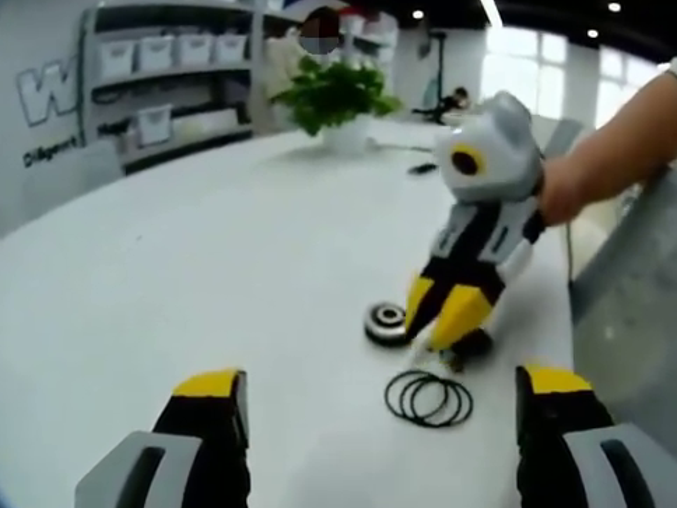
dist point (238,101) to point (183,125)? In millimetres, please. 740 mm.
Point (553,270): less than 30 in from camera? Yes.
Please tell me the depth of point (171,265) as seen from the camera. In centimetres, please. 34.6 cm.
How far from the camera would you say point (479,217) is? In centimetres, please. 22.7 cm.
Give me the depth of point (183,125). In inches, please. 79.4 in.
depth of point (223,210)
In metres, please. 0.499 m.
